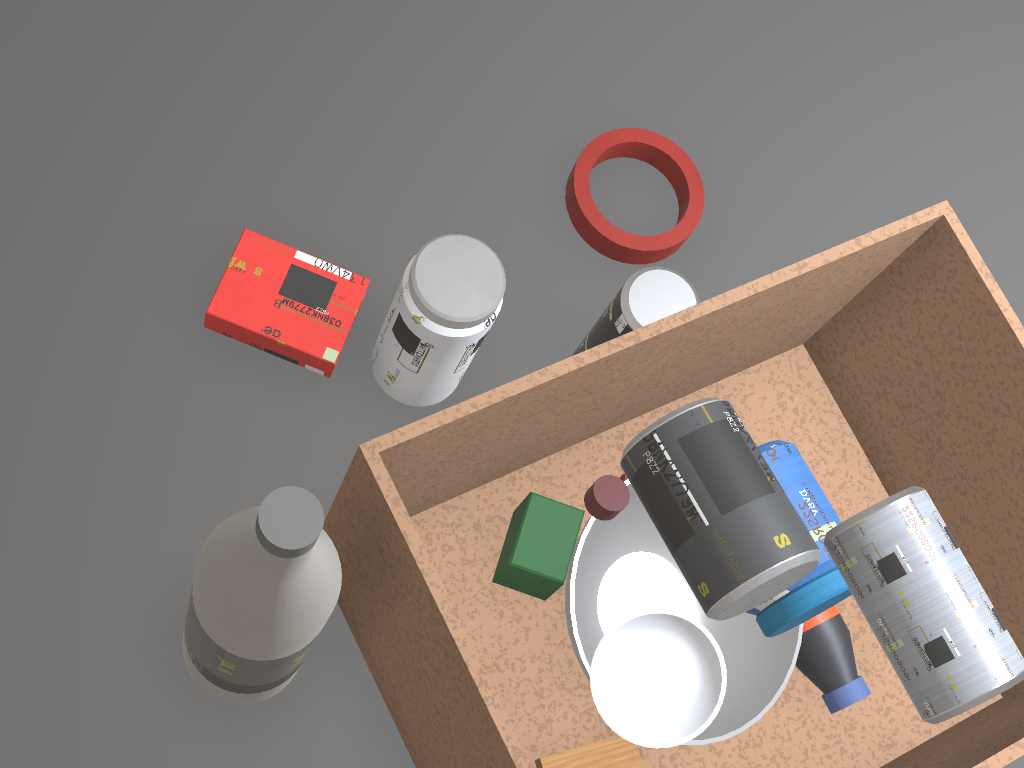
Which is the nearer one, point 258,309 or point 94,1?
point 258,309

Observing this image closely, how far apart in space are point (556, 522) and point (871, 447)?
10.23 inches

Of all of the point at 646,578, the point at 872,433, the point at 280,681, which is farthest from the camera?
the point at 872,433

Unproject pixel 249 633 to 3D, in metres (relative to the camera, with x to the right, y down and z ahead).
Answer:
(-0.134, 0.127, 0.807)

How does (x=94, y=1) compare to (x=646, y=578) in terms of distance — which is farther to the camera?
(x=94, y=1)

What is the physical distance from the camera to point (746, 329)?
100.4 centimetres

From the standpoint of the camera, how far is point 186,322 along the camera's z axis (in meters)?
1.063

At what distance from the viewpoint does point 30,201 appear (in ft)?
3.500

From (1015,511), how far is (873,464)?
5.65 inches

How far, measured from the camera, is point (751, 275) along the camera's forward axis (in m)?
1.176

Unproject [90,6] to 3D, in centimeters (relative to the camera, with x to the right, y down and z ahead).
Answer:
(-30.0, -26.8, 112.7)

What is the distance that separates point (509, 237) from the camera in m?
1.141

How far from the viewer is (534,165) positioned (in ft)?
3.825

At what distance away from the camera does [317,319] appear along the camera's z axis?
3.463 ft

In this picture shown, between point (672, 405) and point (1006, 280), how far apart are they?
0.304 metres

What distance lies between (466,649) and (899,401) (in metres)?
0.416

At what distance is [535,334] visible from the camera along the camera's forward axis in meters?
1.119
